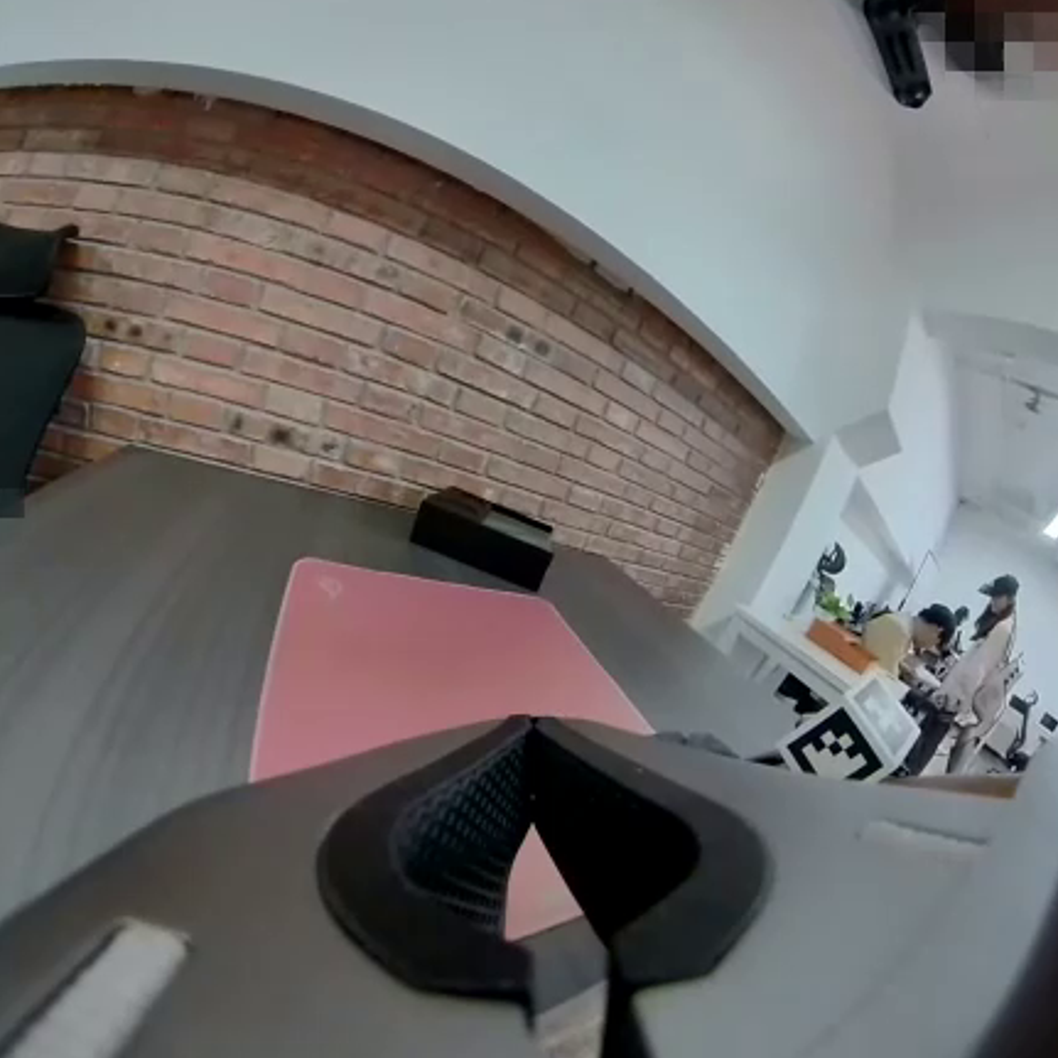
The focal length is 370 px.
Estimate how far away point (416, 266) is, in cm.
59.7
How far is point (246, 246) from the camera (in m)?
0.456
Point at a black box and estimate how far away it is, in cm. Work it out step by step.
Position in the image: (501, 541)
Endpoints: (418, 508), (550, 561)
Size in the image = sqrt((550 - 418)**2 + (561 - 508)**2) = 142 px
Physical size ~ 24.7 cm
Depth = focal length * physical size / size in the image = 370 * 24.7 / 142 = 64.4 cm
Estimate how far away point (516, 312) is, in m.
0.713
